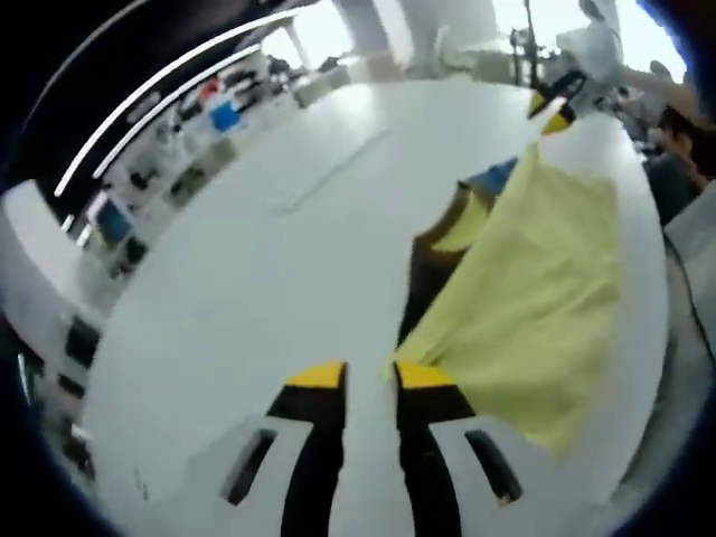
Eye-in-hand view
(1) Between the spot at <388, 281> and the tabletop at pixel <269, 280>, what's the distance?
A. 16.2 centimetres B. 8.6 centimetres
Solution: A
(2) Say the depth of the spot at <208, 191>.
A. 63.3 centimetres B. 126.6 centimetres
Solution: A
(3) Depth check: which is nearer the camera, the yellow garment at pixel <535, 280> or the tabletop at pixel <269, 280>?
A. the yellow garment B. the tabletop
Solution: A
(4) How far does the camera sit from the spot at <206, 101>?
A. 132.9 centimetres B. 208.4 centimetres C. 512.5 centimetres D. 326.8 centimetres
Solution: D
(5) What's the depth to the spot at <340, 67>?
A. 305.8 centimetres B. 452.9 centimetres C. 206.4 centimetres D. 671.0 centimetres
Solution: C
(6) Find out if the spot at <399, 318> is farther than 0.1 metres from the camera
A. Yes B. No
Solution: A
